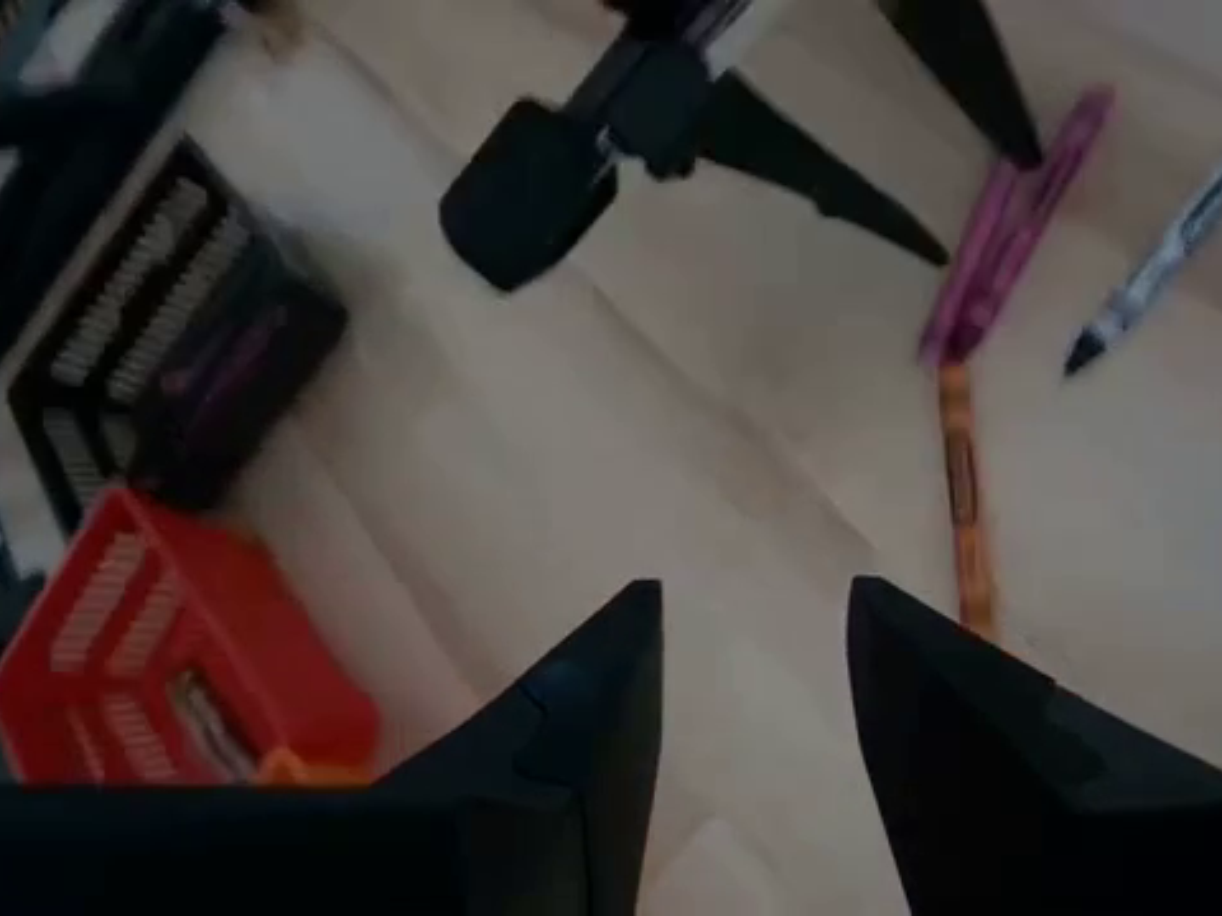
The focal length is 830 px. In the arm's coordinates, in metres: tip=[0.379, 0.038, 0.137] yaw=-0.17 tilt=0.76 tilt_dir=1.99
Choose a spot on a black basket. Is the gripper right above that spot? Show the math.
Black basket: at (179, 403)
Spot straight below the gripper: (959, 640)
Gap right in the picture: about -0.291 m
Gap up in the picture: about 0.098 m
Picture right, in the arm's axes = (cos(yaw), sin(yaw)) = (cos(-0.17), sin(-0.17)) = (0.986, -0.169)
Picture up, in the arm's axes = (-sin(yaw), cos(yaw)) = (0.169, 0.986)
Move = gap right * picture right + gap up * picture up = -0.291 * (0.986, -0.169) + 0.098 * (0.169, 0.986) = (-0.270, 0.146) m
New position = tip + move = (0.379, 0.038) + (-0.270, 0.146) = (0.109, 0.184) m
Distance to move = sqrt((-0.270)^2 + 0.146^2) = 0.307 m
Lined up (within 0.02 m)? 0.307 >= 0.02, so no
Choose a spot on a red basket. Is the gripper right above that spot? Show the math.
Red basket: at (169, 678)
Spot straight below the gripper: (959, 640)
Gap right in the picture: about -0.341 m
Gap up in the picture: about -0.012 m
Picture right, in the arm's axes = (cos(yaw), sin(yaw)) = (cos(-0.17), sin(-0.17)) = (0.986, -0.169)
Picture up, in the arm's axes = (-sin(yaw), cos(yaw)) = (0.169, 0.986)
Move = gap right * picture right + gap up * picture up = -0.341 * (0.986, -0.169) + (-0.012) * (0.169, 0.986) = (-0.338, 0.046) m
New position = tip + move = (0.379, 0.038) + (-0.338, 0.046) = (0.041, 0.084) m
Distance to move = sqrt((-0.338)^2 + 0.046^2) = 0.341 m
Lined up (within 0.02 m)? 0.341 >= 0.02, so no
